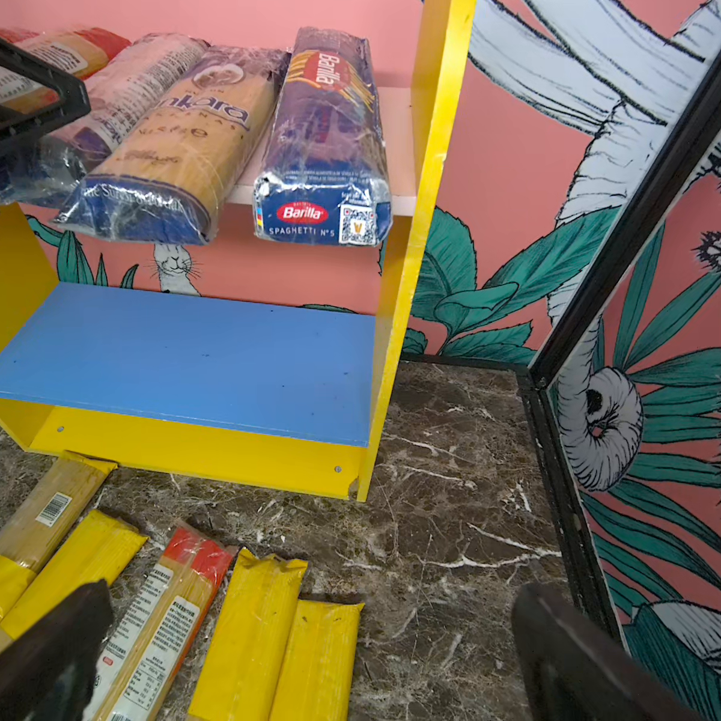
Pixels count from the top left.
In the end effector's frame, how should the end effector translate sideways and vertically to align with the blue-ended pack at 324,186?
right 0.006 m, then up 0.074 m
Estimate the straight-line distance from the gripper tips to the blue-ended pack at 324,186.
about 0.172 m
